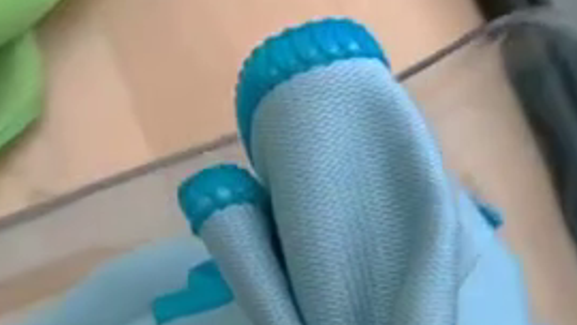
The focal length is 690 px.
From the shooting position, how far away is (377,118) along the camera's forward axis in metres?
0.094

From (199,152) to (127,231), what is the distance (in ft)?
0.126

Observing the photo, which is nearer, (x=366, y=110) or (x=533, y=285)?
(x=366, y=110)

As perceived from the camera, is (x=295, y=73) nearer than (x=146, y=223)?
Yes

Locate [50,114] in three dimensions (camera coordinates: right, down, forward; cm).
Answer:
(-8.5, -1.7, 24.5)

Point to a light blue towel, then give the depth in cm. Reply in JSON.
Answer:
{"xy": [345, 210], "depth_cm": 8.9}

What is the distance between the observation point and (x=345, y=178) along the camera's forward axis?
91 mm

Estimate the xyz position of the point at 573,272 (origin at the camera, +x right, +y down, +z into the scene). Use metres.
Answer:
(0.118, 0.046, 0.290)

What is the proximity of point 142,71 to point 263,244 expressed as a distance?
184mm

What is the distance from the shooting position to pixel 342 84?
0.095 metres

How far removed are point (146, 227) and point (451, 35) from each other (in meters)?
0.158

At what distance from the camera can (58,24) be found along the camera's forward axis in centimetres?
25.7

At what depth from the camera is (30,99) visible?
234 mm

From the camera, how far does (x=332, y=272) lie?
0.283ft

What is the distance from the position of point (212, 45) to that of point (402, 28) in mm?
84

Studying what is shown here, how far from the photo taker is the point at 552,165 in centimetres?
30.4

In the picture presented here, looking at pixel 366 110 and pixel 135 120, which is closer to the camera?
pixel 366 110

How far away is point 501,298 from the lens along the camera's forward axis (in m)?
0.155
